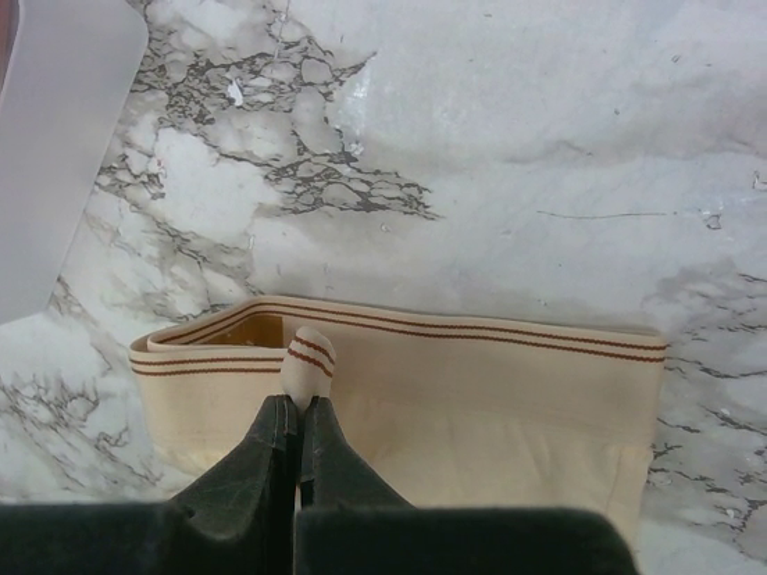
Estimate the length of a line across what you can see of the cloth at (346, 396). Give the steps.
Actual span ≈ 17.3 cm
Edge pixels: (132, 367), (651, 438)
Span in pixels = sqrt((651 - 132)^2 + (438 - 367)^2) = 524 px
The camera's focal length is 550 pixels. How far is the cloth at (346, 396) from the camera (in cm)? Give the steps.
Distance from the camera = focal length * actual span / span in pixels = 550 * 17.3 / 524 = 18.2 cm
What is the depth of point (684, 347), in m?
0.165
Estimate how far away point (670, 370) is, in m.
0.169
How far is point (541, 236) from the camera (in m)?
0.175
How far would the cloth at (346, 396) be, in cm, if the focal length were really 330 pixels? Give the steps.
Distance from the camera = focal length * actual span / span in pixels = 330 * 17.3 / 524 = 10.9 cm
